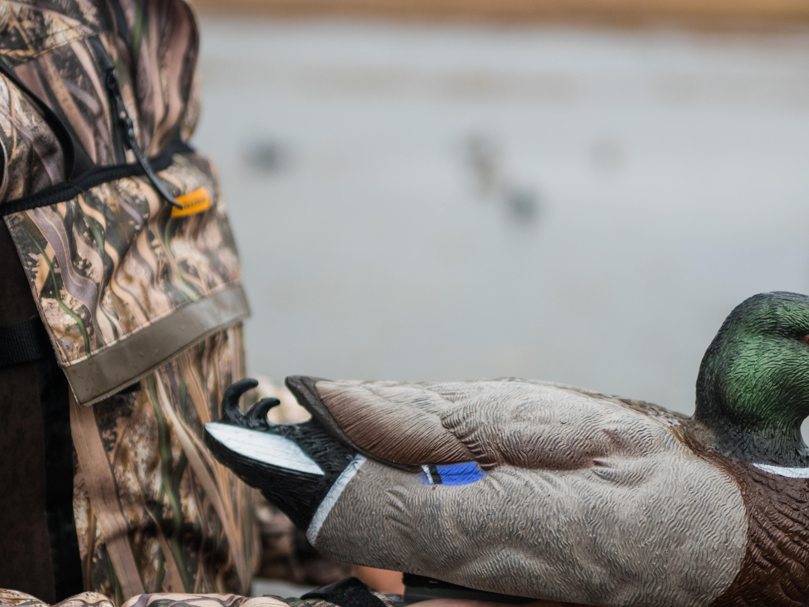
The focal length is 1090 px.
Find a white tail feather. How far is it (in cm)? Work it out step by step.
Pixel: (263, 447)
Endpoints: (206, 425), (324, 472)
Size in the image = √((324 - 206)² + (472 - 425)²) = 127 px
Actual size ≈ 7.1 cm
Depth = focal length · actual size / size in the image = 1090 · 7.1 / 127 = 60.9 cm
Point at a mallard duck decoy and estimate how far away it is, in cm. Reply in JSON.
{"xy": [587, 473], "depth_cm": 56.3}
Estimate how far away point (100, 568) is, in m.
0.629
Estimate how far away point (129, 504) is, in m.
0.636
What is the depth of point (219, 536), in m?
0.701
